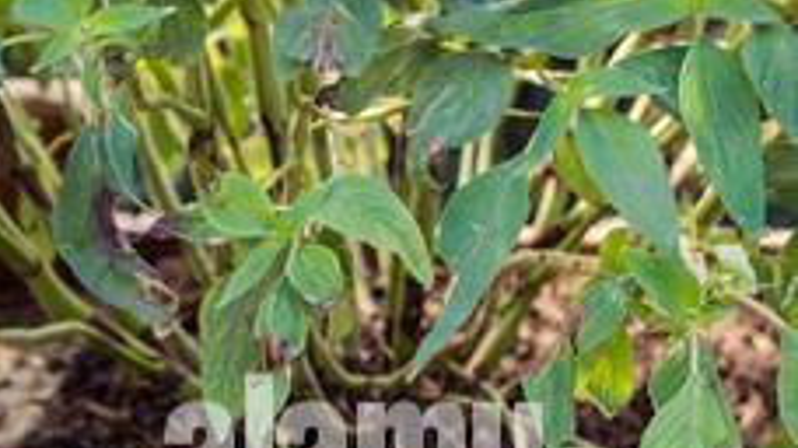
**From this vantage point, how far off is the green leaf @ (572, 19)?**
It's roughly 4.2 feet from the lens.

